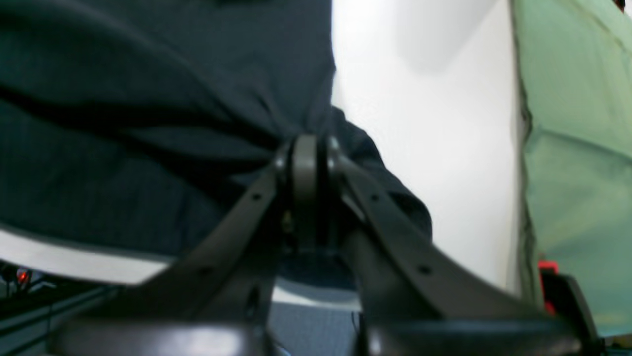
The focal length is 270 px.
Q: which one closer to camera, the spot at (186, 107) or the spot at (211, 47)?
A: the spot at (186, 107)
Q: How far away from the viewer does the spot at (191, 41) sit?
A: 0.170m
Q: What's the z-distance of the spot at (10, 193) from the camera?
A: 0.122m
Q: Between the spot at (211, 47) and the spot at (82, 249), what's the distance?
A: 0.134m
Q: What depth would a depth sensor at the camera report for the spot at (444, 69)?
A: 0.265m
